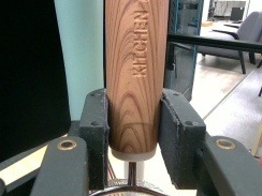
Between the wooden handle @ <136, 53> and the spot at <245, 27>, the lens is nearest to the wooden handle @ <136, 53>.
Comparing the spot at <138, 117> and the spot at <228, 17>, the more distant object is the spot at <228, 17>.
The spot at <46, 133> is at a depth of 1.4 metres.
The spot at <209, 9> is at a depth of 4.3 metres.
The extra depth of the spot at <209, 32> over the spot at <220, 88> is 0.5 metres.
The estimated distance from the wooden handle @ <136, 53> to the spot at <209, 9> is 4.7 metres.
